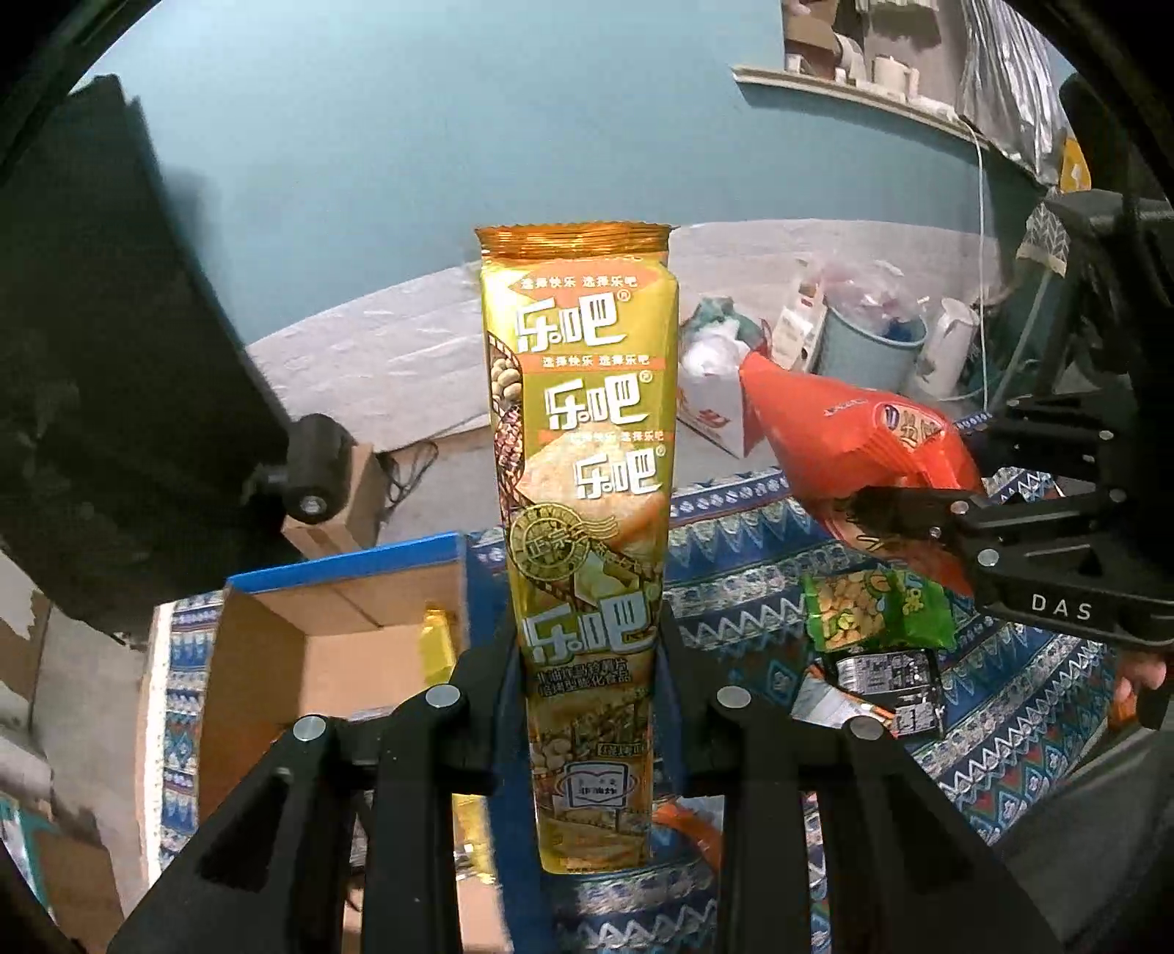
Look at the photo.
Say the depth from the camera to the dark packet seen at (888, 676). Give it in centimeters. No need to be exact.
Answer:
about 26 cm
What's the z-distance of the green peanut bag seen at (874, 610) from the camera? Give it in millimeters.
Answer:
about 279 mm
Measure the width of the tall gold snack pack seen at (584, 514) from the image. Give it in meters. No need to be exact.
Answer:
about 0.03 m
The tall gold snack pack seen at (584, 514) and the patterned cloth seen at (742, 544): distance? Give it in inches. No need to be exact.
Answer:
about 12 in
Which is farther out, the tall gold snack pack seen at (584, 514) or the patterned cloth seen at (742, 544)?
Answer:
the patterned cloth
